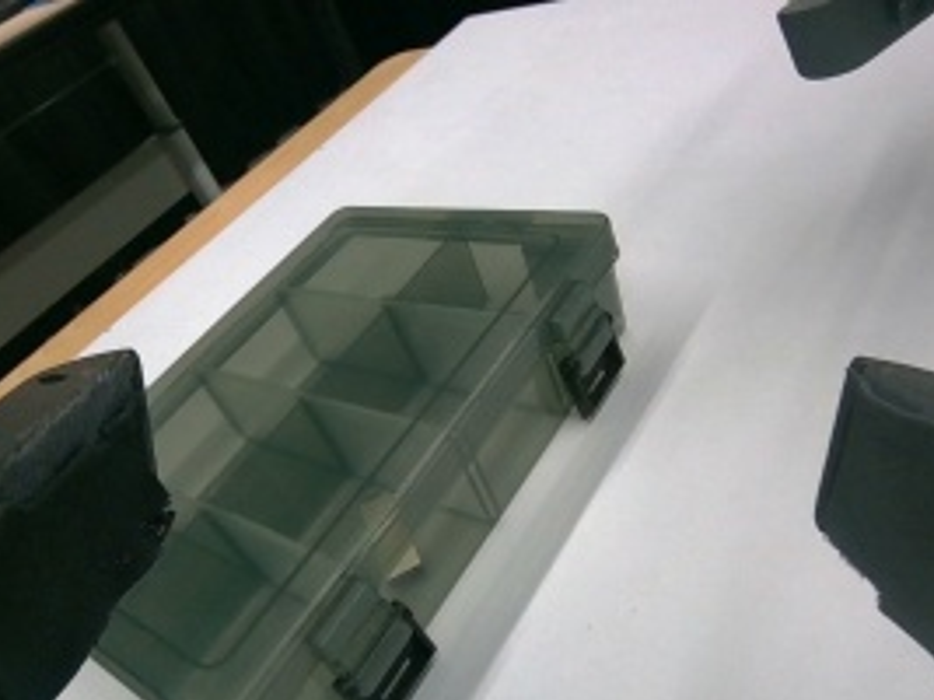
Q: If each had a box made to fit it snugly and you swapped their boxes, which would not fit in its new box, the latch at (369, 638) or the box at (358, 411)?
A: the box
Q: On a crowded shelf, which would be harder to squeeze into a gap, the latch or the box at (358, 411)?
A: the box
